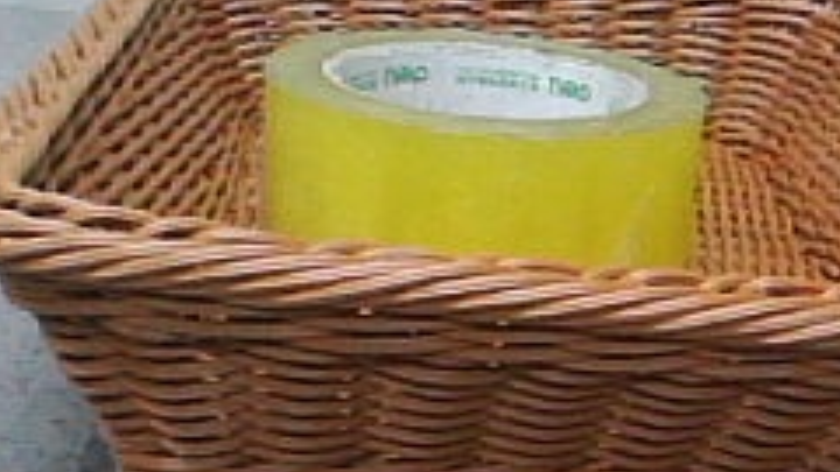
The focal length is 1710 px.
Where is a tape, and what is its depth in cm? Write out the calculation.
Position in the image: (411, 138)
Opposite edges: (269, 124), (698, 163)
Size in pixels = √((698 - 269)² + (163 - 124)²) = 431 px
Physical size ≈ 10.2 cm
Depth = focal length × physical size / size in pixels = 1710 × 10.2 / 431 = 40.5 cm
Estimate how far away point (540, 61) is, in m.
0.463
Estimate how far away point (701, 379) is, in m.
0.299
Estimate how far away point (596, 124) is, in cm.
39.5
